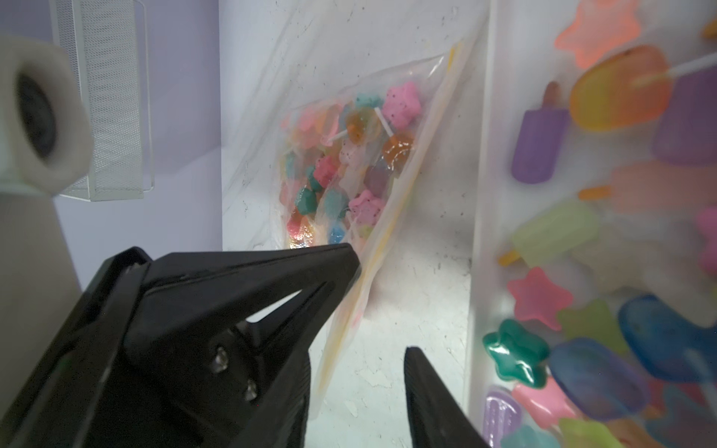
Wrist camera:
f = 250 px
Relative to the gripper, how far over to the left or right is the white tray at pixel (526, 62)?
Right by 2.7 inches.
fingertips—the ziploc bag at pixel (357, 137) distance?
5.2 inches.
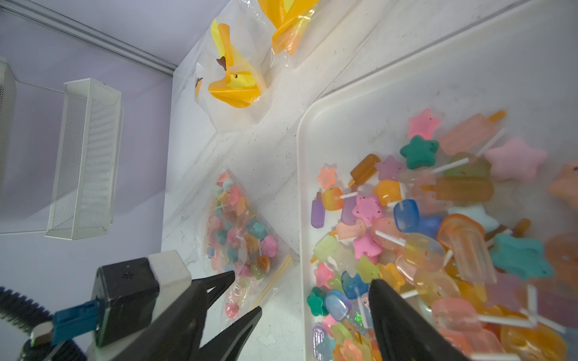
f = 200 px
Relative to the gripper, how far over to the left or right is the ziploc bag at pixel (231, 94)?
Left by 3.1 inches.
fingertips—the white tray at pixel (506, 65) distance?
7.1 inches.
